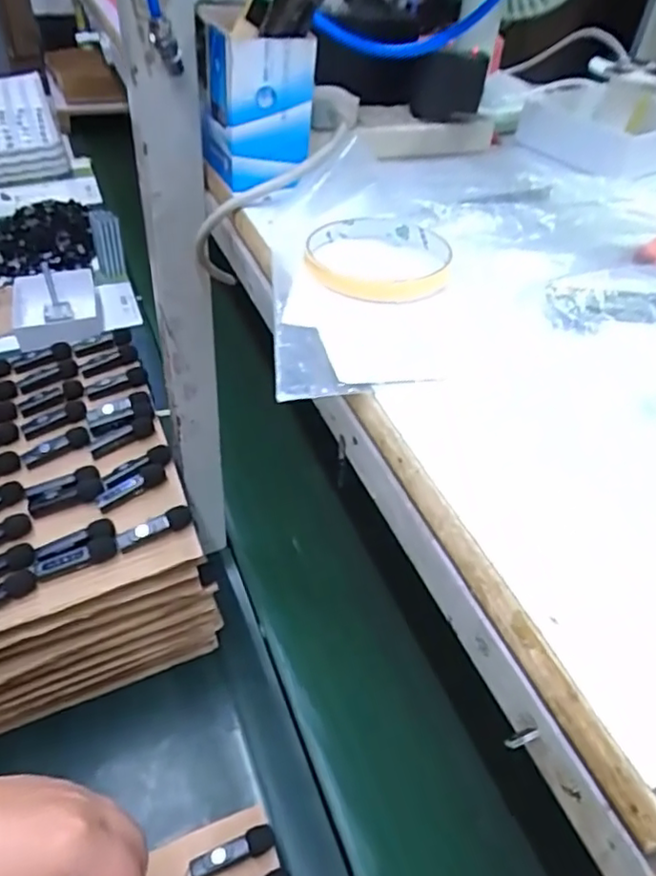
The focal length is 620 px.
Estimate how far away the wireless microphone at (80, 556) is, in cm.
52.3
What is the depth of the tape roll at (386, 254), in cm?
34.5
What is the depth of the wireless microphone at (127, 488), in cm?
57.0
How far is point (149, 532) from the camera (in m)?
0.529
